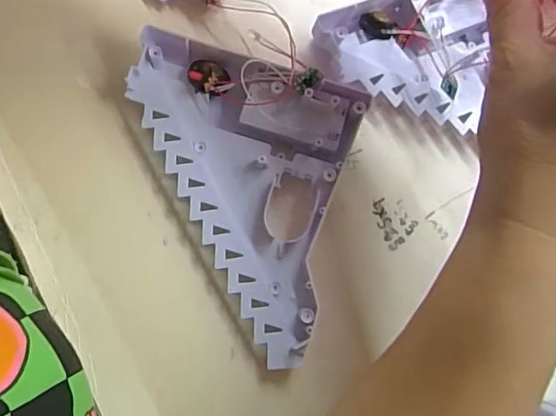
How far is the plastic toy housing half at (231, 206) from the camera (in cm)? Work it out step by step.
Endpoints: (337, 83), (267, 369)
True size ≈ 16.7 cm
Apparent size = √((337 - 267)² + (369 - 83)²) = 294 px
Focal length ≈ 510 px
Depth = focal length · true size / apparent size = 510 · 16.7 / 294 = 29.0 cm
